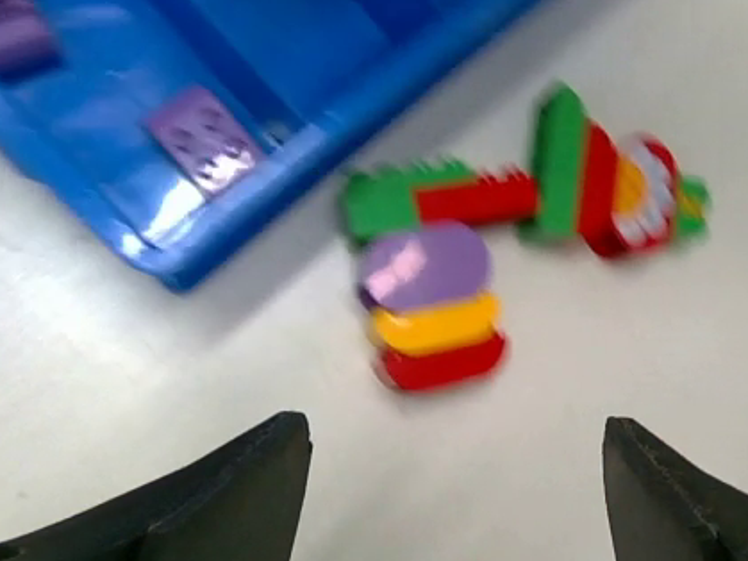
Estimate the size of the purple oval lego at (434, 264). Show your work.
Real size ~ 6.3 cm
Edges: (362, 280), (487, 254)
Size in the image = sqrt((487 - 362)**2 + (280 - 254)**2) = 128 px
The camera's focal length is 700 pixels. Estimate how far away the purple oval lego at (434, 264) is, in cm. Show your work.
Depth = focal length * real size / size in the image = 700 * 6.3 / 128 = 34.5 cm
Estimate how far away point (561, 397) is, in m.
0.386
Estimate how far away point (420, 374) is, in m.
0.332
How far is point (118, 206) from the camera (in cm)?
32.0
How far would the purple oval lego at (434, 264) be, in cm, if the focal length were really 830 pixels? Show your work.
Depth = focal length * real size / size in the image = 830 * 6.3 / 128 = 40.9 cm
